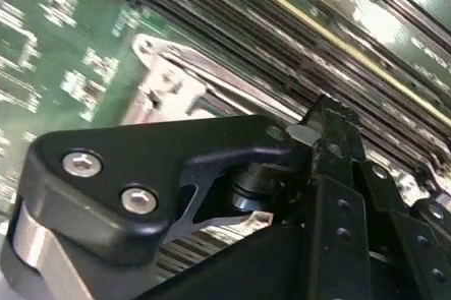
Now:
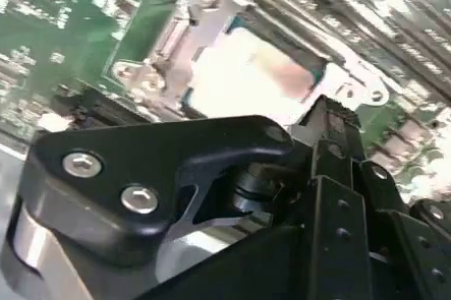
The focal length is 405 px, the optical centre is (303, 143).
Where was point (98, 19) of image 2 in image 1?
[66, 103]
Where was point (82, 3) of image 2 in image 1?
[52, 89]
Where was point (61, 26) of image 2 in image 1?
[32, 110]
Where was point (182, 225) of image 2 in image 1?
on the gripper
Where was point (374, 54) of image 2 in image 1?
hidden
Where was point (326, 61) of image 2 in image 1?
hidden
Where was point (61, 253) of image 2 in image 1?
on the gripper
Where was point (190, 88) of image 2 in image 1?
hidden
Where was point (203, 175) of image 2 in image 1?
on the gripper
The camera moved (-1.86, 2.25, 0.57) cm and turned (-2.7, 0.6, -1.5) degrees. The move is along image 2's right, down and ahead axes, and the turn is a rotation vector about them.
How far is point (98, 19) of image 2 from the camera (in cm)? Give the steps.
Match in image 1: (66, 103)
Lens distortion: small
With the camera's turn undone = (66, 103) rotated by (2.7, -0.6, 1.5) degrees = (60, 77)
Disparity in y = 77 - 19 = 58 px
Pixels from centre = 77 - 143 = -66 px
Depth = (focal length * move down - pixels from centre * move ahead) / disparity = (405 * 2.25 - (-66) * 0.57) / 58 = (911.25 - (-37.62)) / 58 = 948.87 / 58 = 16.4 cm
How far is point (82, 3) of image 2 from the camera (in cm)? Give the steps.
Match in image 1: (52, 89)
Lens distortion: small
With the camera's turn undone = (52, 89) rotated by (2.7, -0.6, 1.5) degrees = (46, 62)
Disparity in y = 62 - 3 = 59 px
Pixels from centre = 62 - 143 = -81 px
Depth = (focal length * move down - pixels from centre * move ahead) / disparity = (405 * 2.25 - (-81) * 0.57) / 59 = (911.25 - (-46.17)) / 59 = 957.42 / 59 = 16.2 cm
